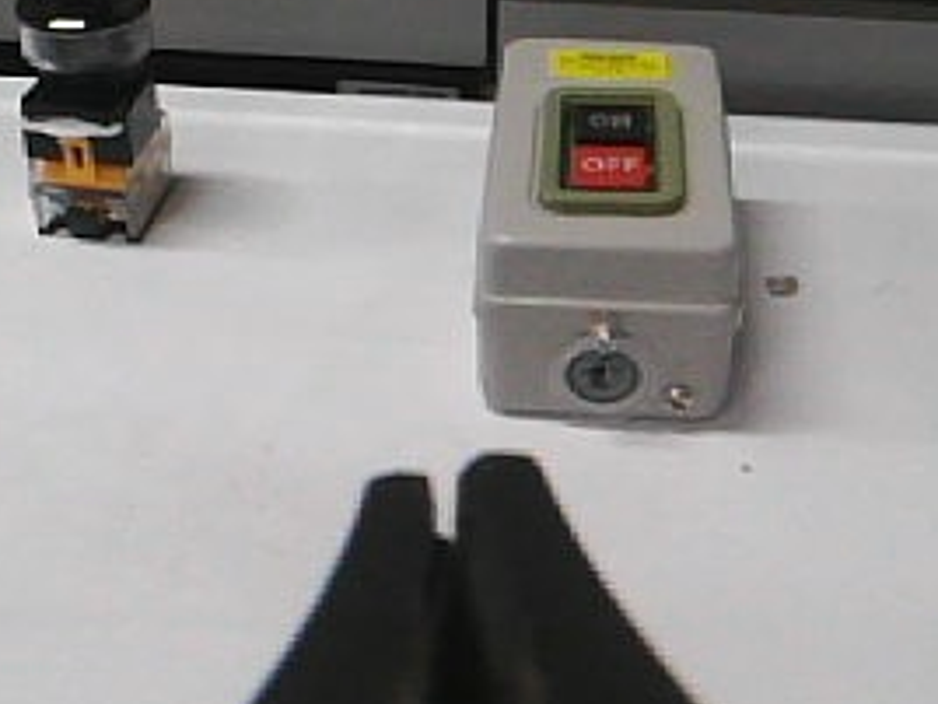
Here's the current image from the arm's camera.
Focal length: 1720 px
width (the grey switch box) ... 2.2 in
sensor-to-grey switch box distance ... 14.8 in
